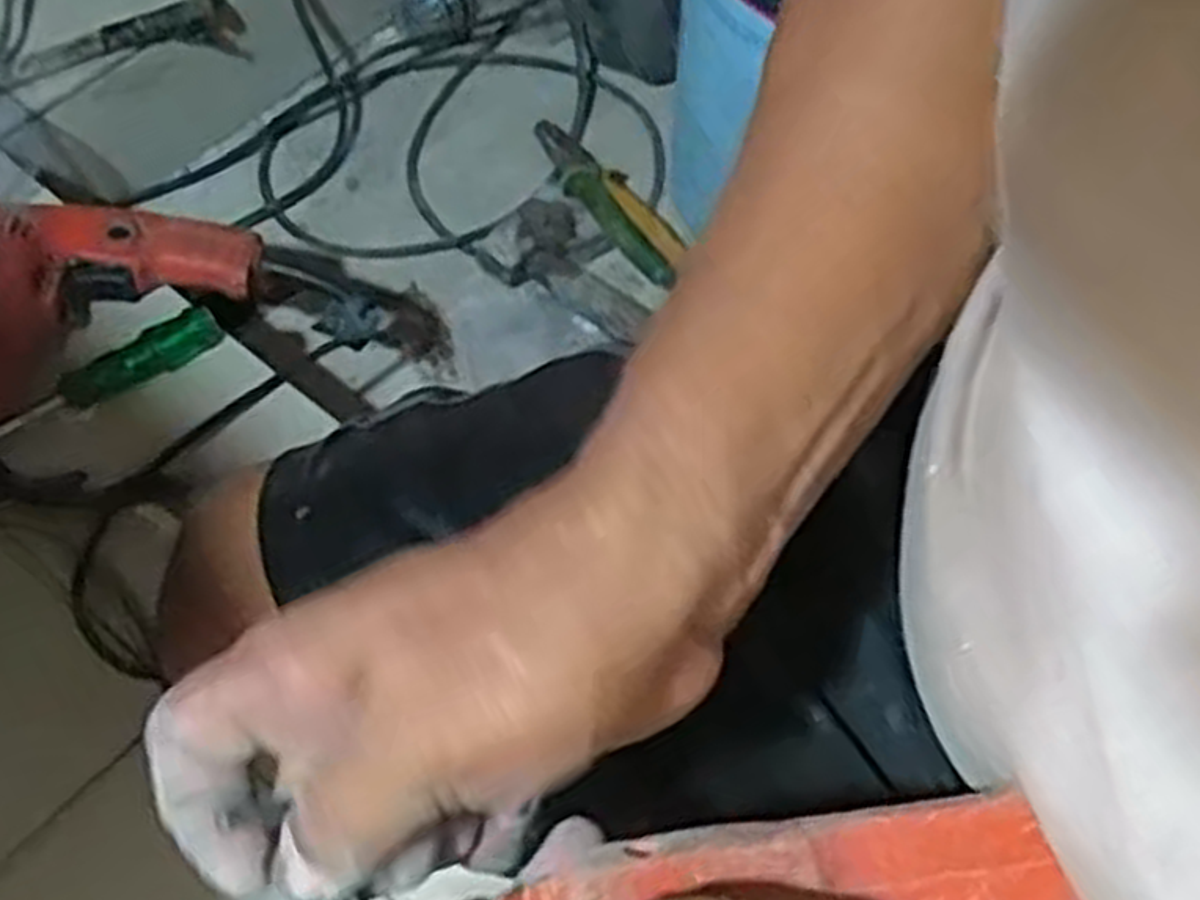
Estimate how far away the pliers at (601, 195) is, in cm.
94.1
